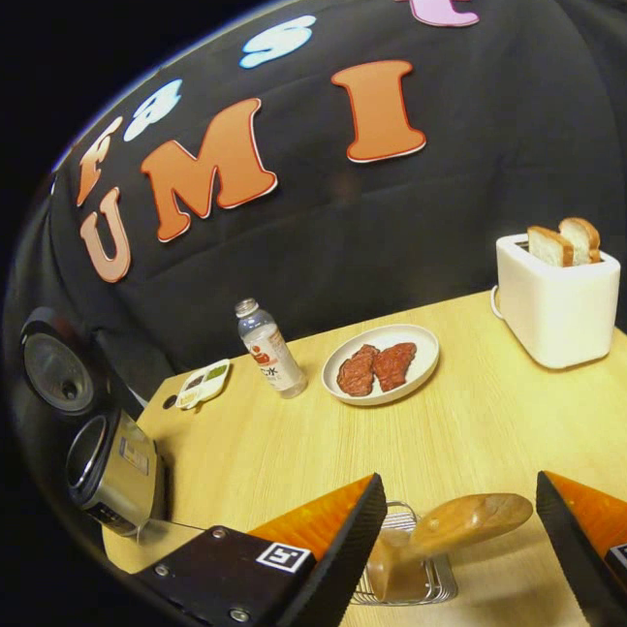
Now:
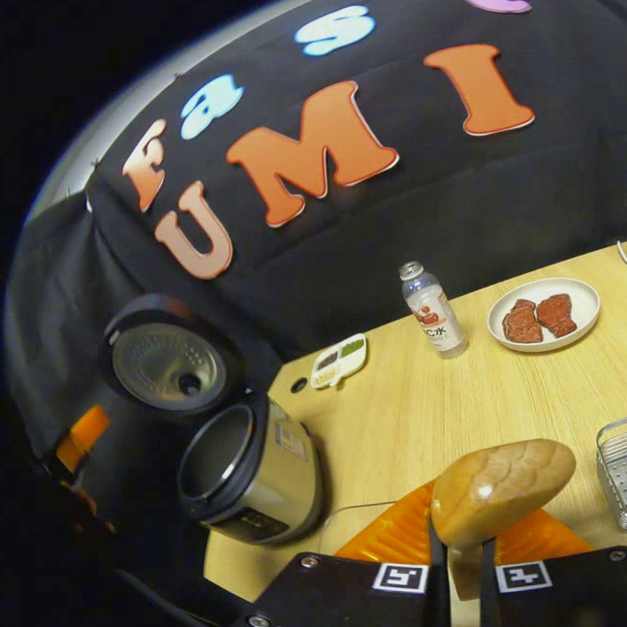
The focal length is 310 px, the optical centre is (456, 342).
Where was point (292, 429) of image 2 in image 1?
[139, 445]
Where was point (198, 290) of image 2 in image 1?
[104, 292]
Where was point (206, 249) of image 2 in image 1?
[112, 254]
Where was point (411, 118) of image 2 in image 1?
[299, 141]
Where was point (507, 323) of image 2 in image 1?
[343, 369]
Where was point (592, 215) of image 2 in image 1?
[477, 253]
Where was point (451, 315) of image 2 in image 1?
[284, 356]
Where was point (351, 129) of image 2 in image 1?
[241, 149]
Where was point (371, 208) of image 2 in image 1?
[247, 233]
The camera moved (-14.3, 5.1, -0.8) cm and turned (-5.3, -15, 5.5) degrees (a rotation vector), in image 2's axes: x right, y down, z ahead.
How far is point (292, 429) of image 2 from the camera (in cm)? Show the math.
Same point in image 1: (139, 445)
Lens distortion: too large to triangulate
Depth ≈ 39.2 cm
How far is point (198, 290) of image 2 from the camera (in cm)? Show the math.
Same point in image 1: (104, 292)
Lens distortion: too large to triangulate
Depth ≈ 67.6 cm
